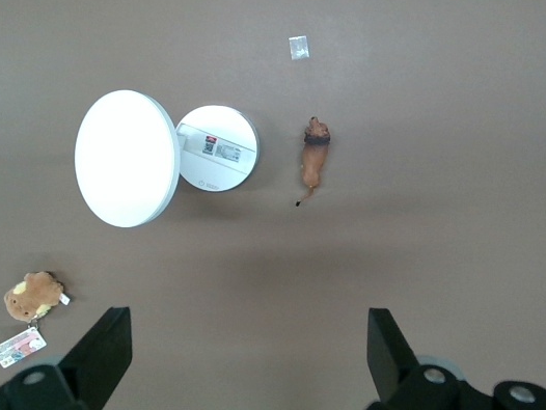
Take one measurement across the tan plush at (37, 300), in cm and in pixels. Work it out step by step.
True span: about 5.8 cm
Edges: (20, 283), (47, 311)
Span in pixels = sqrt((47 - 20)^2 + (311 - 283)^2) = 39 px
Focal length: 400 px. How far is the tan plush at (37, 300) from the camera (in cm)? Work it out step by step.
Depth = focal length * true span / span in pixels = 400 * 5.8 / 39 = 59.5 cm
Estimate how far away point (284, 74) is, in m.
0.559
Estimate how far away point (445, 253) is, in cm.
57.6
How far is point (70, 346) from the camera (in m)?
0.633
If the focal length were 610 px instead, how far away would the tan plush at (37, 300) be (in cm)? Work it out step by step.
Depth = focal length * true span / span in pixels = 610 * 5.8 / 39 = 90.7 cm
